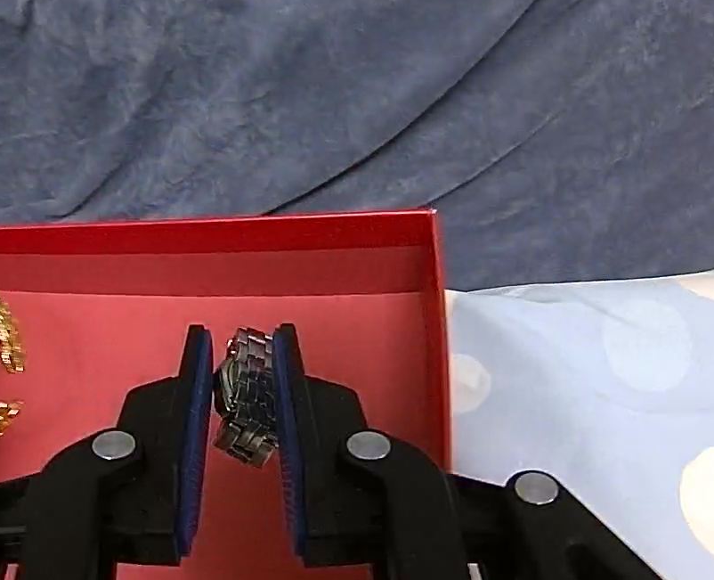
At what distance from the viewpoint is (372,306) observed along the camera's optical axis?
20.4cm

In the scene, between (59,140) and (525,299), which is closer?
(525,299)

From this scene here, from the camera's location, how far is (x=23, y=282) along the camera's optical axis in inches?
8.22

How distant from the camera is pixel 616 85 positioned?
556 mm

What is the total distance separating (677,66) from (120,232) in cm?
63.3

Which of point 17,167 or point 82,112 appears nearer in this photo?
point 82,112

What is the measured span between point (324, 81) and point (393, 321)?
1.463ft

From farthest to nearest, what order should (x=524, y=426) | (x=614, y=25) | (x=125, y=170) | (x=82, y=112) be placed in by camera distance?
(x=125, y=170) → (x=82, y=112) → (x=614, y=25) → (x=524, y=426)

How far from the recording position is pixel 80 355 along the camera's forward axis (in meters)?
0.202

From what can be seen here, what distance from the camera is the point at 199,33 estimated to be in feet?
1.760

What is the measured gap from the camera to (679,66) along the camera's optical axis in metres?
0.533

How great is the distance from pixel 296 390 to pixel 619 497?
134mm

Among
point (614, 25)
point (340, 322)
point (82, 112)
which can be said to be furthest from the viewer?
point (82, 112)

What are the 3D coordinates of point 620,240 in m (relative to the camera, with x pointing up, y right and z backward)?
(0.051, 0.353, -0.669)

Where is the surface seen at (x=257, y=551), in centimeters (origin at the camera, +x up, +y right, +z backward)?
(-8.9, -2.8, -16.7)

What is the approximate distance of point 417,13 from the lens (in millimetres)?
518

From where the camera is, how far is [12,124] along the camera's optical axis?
0.639 m

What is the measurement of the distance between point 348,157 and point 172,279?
1.485 ft

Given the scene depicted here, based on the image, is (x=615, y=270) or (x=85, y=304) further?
(x=615, y=270)

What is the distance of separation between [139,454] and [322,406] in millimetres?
32

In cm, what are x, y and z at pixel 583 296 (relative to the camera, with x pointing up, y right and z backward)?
(-0.5, 9.1, -20.7)

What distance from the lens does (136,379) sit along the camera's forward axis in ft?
0.646
